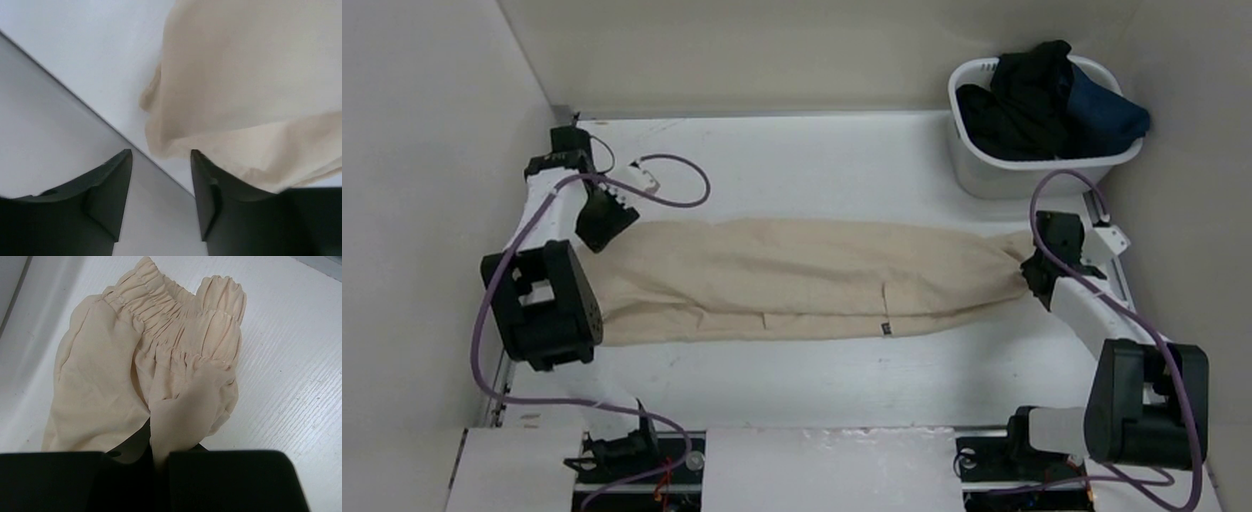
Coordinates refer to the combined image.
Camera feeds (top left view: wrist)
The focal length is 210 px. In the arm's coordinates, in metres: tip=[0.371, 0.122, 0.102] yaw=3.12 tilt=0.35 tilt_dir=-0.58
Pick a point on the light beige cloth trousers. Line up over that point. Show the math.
Light beige cloth trousers: at (240, 80)
Where the gripper would land: (190, 91)
Gap right in the image ≈ 0.047 m
Gap up in the image ≈ 0.018 m
Image right, in the arm's axes = (cos(yaw), sin(yaw)) = (cos(3.12), sin(3.12)) = (-1.000, 0.022)
Image up, in the arm's axes = (-sin(yaw), cos(yaw)) = (-0.022, -1.000)
Move = gap right × image right + gap up × image up = 0.047 × (-1.000, 0.022) + 0.018 × (-0.022, -1.000) = (-0.047, -0.017) m
Goal = tip + move = (0.371, 0.122) + (-0.047, -0.017) = (0.324, 0.105) m
Distance to move = √((-0.047)² + (-0.017)²) = 0.050 m
Lined up before the move (within 0.02 m)? 0.050 ≥ 0.02, so no
